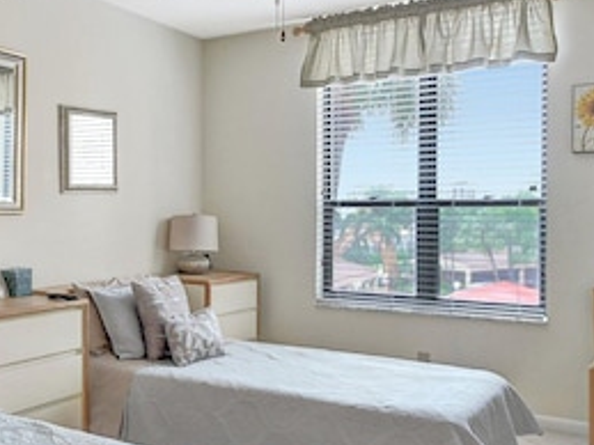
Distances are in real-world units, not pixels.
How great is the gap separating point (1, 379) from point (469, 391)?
81.7 inches

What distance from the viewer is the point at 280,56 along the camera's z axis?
5.27 m

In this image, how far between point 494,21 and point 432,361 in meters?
2.04

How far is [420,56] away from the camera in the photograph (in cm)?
472

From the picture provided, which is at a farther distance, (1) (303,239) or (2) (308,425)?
(1) (303,239)

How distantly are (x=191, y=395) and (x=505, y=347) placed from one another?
209cm

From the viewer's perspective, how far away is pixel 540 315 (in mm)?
4664

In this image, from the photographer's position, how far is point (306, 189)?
5.22 m

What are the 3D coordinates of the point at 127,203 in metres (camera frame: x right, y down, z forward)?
(-1.10, -0.12, 4.70)

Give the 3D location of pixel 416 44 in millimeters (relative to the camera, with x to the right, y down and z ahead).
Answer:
(682, -1066, 4731)

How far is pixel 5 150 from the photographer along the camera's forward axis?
3.71 meters

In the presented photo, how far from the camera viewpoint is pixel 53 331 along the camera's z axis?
338 cm

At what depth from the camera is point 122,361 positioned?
379 cm

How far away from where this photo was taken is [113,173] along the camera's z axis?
4549mm

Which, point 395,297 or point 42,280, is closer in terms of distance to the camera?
point 42,280

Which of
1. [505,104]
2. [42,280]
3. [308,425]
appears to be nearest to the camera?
[308,425]

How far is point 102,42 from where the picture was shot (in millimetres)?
4441

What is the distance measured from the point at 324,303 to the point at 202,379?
69.8 inches

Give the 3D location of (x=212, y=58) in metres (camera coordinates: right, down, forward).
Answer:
(-0.64, -1.20, 5.50)

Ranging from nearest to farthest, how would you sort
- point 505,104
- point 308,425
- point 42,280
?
1. point 308,425
2. point 42,280
3. point 505,104

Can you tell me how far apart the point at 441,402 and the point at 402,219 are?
1902 mm

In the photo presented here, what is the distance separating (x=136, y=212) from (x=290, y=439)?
210 centimetres

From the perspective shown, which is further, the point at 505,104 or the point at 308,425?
the point at 505,104
